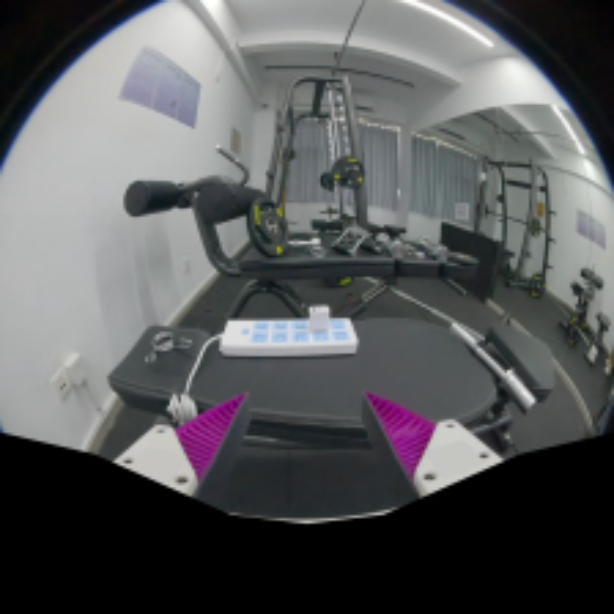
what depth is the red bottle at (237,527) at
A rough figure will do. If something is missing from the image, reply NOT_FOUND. NOT_FOUND
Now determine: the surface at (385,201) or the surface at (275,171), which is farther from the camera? That's the surface at (385,201).
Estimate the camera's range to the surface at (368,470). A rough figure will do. The camera is 71 cm from the surface at (368,470).
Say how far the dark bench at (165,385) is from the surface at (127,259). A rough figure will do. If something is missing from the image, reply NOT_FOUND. They're about 91 cm apart.
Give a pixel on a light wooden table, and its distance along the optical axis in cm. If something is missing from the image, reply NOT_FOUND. NOT_FOUND
